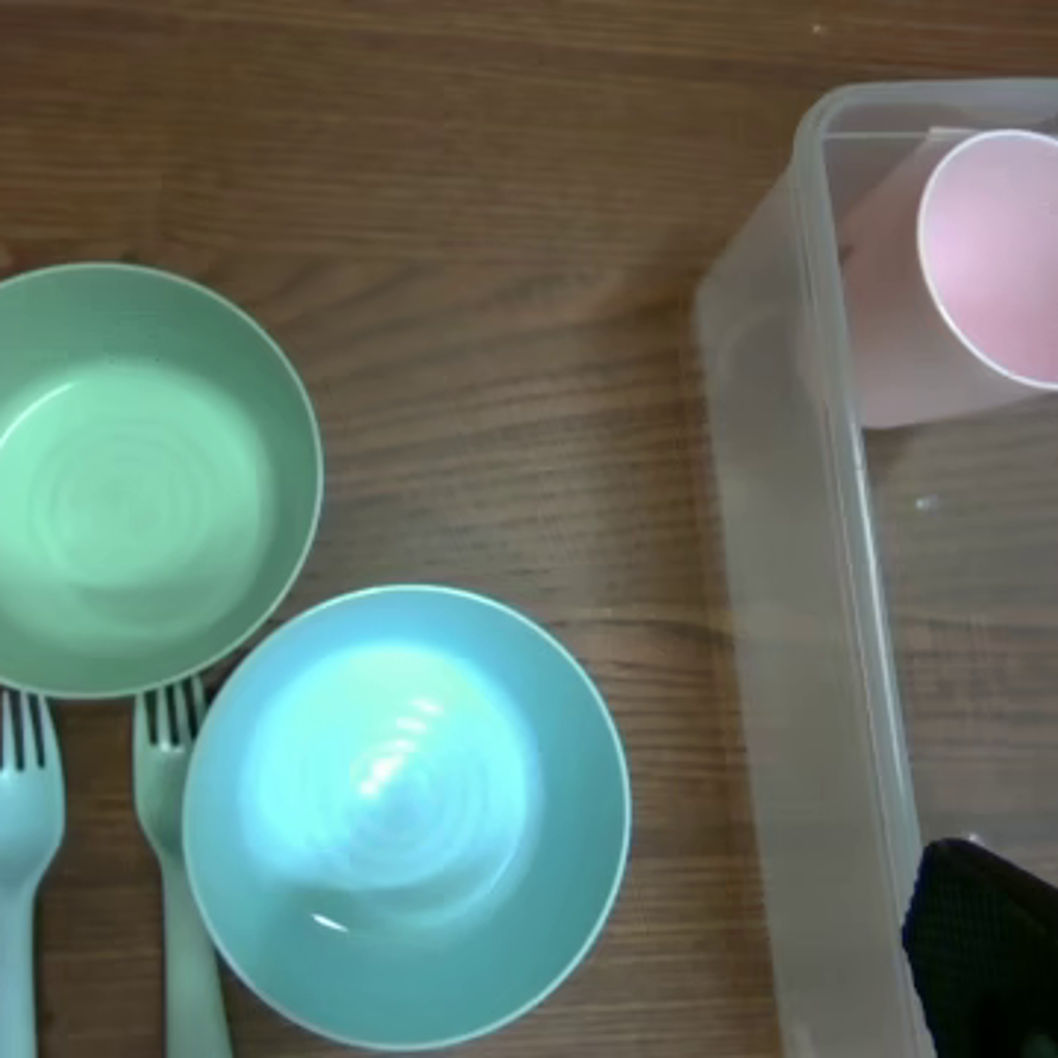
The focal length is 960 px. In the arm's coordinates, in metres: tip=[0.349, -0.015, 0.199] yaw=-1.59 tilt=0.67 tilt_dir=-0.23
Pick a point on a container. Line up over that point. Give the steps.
Container: pixel (1053, 586)
Going straight down, the gripper lands at: (330, 770)
Gap right in the picture ≈ 0.263 m
Gap up in the picture ≈ 0.066 m
Picture right, in the arm's axes = (cos(yaw), sin(yaw)) = (cos(-1.59), sin(-1.59)) = (-0.019, -1.000)
Picture up, in the arm's axes = (-sin(yaw), cos(yaw)) = (1.000, -0.019)
Move = gap right * picture right + gap up * picture up = 0.263 * (-0.019, -1.000) + 0.066 * (1.000, -0.019) = (0.061, -0.264) m
Goal = tip + move = (0.349, -0.015) + (0.061, -0.264) = (0.410, -0.279) m
Length of the move = sqrt(0.061^2 + (-0.264)^2) = 0.271 m
Lined up before the move (within 0.02 m)? 0.271 >= 0.02, so no
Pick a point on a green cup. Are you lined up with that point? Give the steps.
Green cup: pixel (95, 474)
Going straight down, the gripper lands at: (330, 770)
Gap right in the picture ≈ -0.076 m
Gap up in the picture ≈ 0.090 m
Picture right, in the arm's axes = (cos(yaw), sin(yaw)) = (cos(-1.59), sin(-1.59)) = (-0.019, -1.000)
Picture up, in the arm's axes = (-sin(yaw), cos(yaw)) = (1.000, -0.019)
Move = gap right * picture right + gap up * picture up = -0.076 * (-0.019, -1.000) + 0.090 * (1.000, -0.019) = (0.091, 0.074) m
Goal = tip + move = (0.349, -0.015) + (0.091, 0.074) = (0.440, 0.059) m
Length of the move = sqrt(0.091^2 + 0.074^2) = 0.117 m
Lined up (within 0.02 m)? 0.117 >= 0.02, so no
